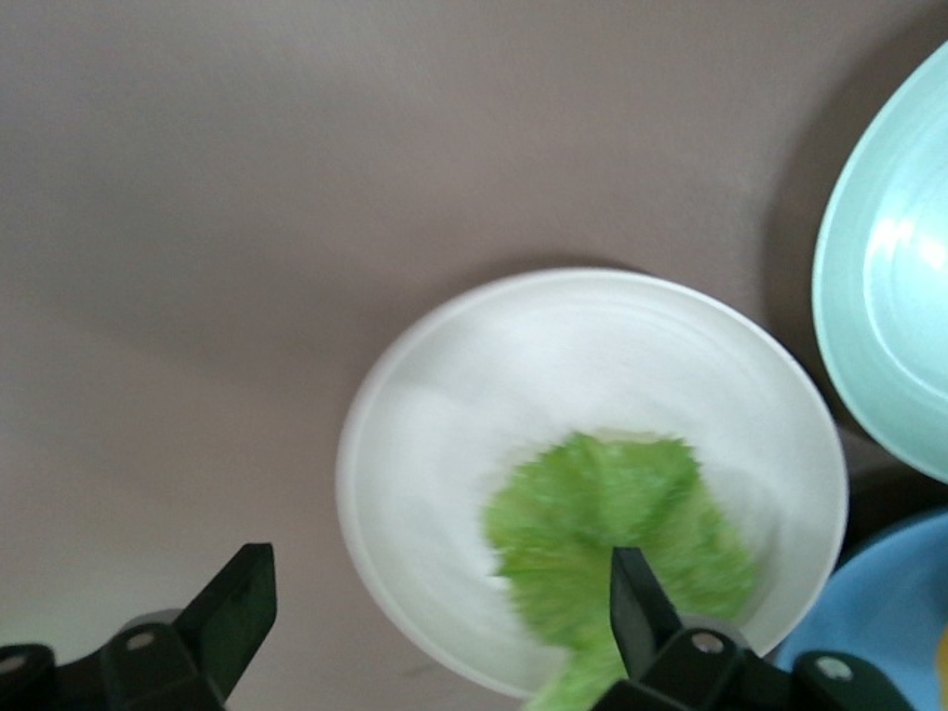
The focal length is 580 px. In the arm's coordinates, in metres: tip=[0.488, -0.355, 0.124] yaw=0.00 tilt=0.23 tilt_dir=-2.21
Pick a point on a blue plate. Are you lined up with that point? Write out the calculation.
Blue plate: at (880, 267)
Going straight down, the gripper lands at: (491, 423)
Gap right in the image ≈ 0.157 m
Gap up in the image ≈ 0.076 m
Image right, in the arm's axes = (cos(yaw), sin(yaw)) = (cos(0.00), sin(0.00)) = (1.000, 0.000)
Image up, in the arm's axes = (-sin(yaw), cos(yaw)) = (0.000, 1.000)
Move = gap right * image right + gap up * image up = 0.157 * (1.000, 0.000) + 0.076 * (0.000, 1.000) = (0.157, 0.076) m
Goal = tip + move = (0.488, -0.355) + (0.157, 0.076) = (0.645, -0.279) m
Distance to move = sqrt(0.157^2 + 0.076^2) = 0.174 m
Lined up (within 0.02 m)? 0.174 >= 0.02, so no
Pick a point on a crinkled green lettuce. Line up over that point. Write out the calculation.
Crinkled green lettuce: at (590, 496)
Going straight down, the gripper lands at: (491, 423)
Gap right in the image ≈ 0.047 m
Gap up in the image ≈ -0.030 m
Image right, in the arm's axes = (cos(yaw), sin(yaw)) = (cos(0.00), sin(0.00)) = (1.000, 0.000)
Image up, in the arm's axes = (-sin(yaw), cos(yaw)) = (0.000, 1.000)
Move = gap right * image right + gap up * image up = 0.047 * (1.000, 0.000) + (-0.030) * (0.000, 1.000) = (0.047, -0.030) m
Goal = tip + move = (0.488, -0.355) + (0.047, -0.030) = (0.535, -0.385) m
Distance to move = sqrt(0.047^2 + (-0.030)^2) = 0.056 m
Lined up before moving (within 0.02 m)? 0.056 >= 0.02, so no
